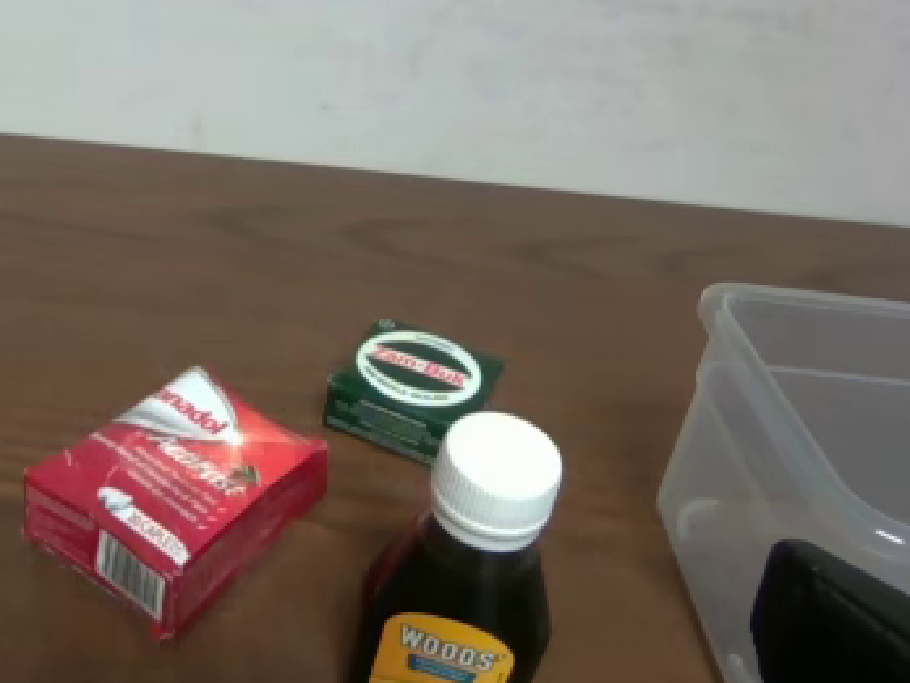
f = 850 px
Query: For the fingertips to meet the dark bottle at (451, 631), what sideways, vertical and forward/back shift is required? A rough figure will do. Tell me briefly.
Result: To get to the dark bottle at (451, 631): 3 cm right, 11 cm down and 9 cm forward.
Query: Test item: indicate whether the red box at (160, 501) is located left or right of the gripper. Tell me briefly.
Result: Left.
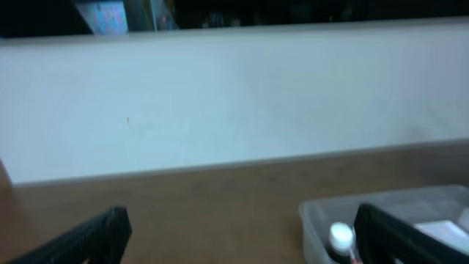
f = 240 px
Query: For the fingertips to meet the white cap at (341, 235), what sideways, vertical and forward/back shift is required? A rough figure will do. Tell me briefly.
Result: To get to the white cap at (341, 235): 14 cm right, 20 cm down and 16 cm forward.
